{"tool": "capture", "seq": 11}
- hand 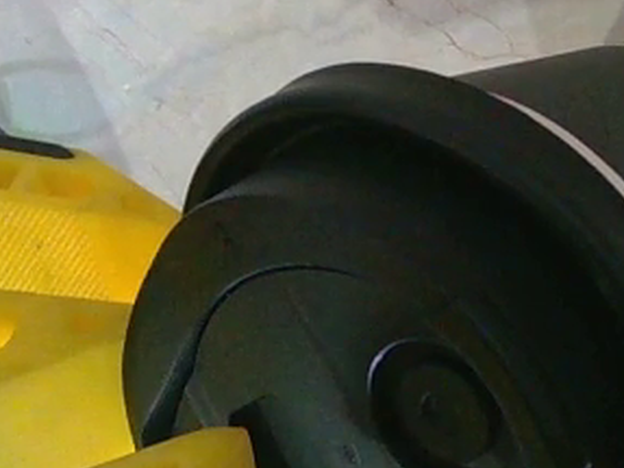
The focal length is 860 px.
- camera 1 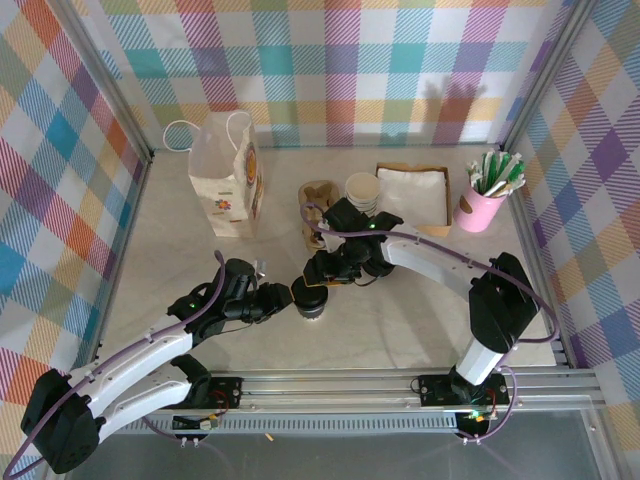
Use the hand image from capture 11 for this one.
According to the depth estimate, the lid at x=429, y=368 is ten centimetres from the camera.
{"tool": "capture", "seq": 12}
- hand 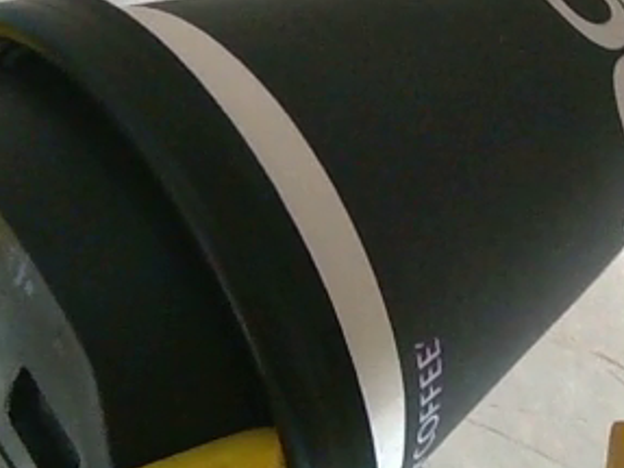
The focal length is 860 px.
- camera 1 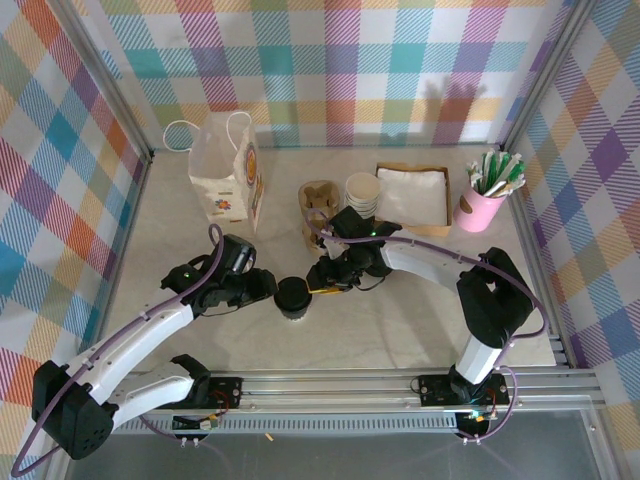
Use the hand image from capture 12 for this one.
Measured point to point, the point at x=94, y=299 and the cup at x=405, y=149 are four centimetres apart.
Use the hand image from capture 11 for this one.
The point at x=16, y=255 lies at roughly seventeen centimetres from the camera.
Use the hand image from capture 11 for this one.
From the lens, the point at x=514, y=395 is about nine centimetres away.
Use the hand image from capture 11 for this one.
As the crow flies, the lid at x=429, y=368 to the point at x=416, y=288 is one centimetre.
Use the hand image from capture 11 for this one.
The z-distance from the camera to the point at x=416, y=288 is nine centimetres.
